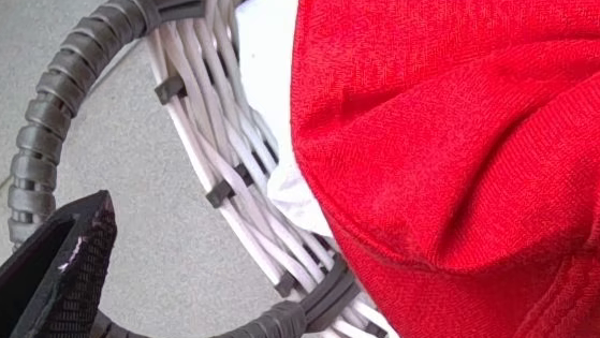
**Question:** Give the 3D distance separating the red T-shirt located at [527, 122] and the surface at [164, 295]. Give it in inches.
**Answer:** 23.3 in

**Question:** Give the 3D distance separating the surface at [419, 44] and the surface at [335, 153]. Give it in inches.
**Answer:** 0.9 in

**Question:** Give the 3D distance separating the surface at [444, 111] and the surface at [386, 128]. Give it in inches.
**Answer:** 0.4 in

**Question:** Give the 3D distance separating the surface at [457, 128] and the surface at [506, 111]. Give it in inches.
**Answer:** 0.3 in

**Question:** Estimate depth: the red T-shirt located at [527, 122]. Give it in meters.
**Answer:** 0.103 m

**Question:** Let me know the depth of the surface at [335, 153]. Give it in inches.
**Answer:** 4.9 in

